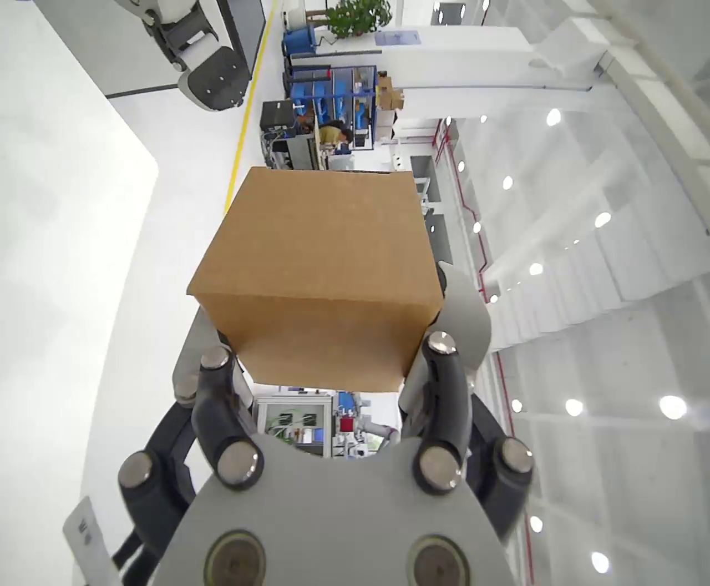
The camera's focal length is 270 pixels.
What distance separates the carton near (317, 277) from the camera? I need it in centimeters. approx. 8.4 centimeters
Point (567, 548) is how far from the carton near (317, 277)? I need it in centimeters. approx. 674.1 centimeters
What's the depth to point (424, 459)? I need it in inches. approx. 2.3 inches
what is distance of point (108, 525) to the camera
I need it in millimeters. approx. 1108 millimeters
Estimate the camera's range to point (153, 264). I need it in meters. approx. 1.569 meters
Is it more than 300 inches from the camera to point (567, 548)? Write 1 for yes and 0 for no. 0
